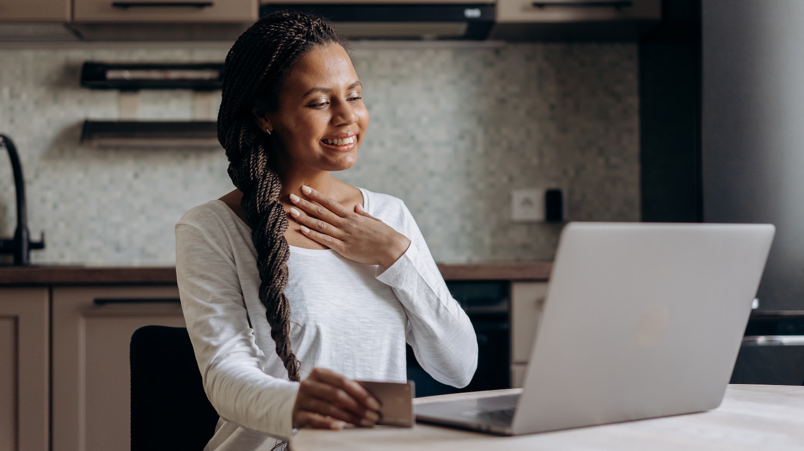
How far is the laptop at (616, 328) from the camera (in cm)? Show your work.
Endpoints: (416, 416), (773, 227)
True size ≈ 40.8 cm
Size in the image = √((773 − 416)² + (416 − 227)²) = 404 px
Focal length ≈ 680 px
Depth = focal length × true size ÷ size in the image = 680 × 40.8 ÷ 404 = 68.7 cm
